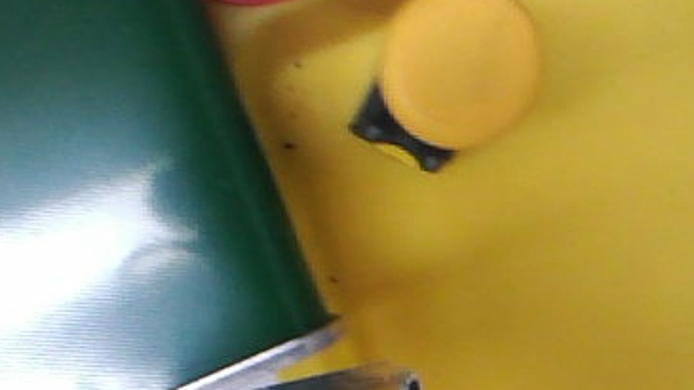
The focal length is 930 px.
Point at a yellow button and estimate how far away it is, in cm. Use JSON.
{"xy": [461, 52], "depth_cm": 21.5}
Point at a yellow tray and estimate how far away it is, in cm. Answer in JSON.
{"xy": [681, 293], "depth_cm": 30.1}
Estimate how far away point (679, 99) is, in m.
0.298
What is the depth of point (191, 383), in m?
0.220
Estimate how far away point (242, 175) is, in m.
0.221
